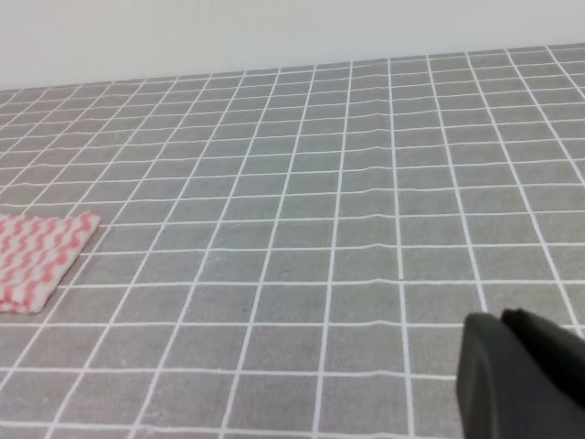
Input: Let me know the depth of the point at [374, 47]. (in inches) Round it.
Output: I'd estimate 28 in.
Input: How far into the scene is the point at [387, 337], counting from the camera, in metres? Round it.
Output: Maybe 0.32 m.
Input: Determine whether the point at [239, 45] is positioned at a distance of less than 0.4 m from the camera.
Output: No
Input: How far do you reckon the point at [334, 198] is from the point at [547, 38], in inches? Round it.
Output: Looks like 16 in.
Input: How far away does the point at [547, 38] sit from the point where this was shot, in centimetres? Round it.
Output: 68 cm.
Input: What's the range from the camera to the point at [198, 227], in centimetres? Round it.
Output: 44 cm from the camera.
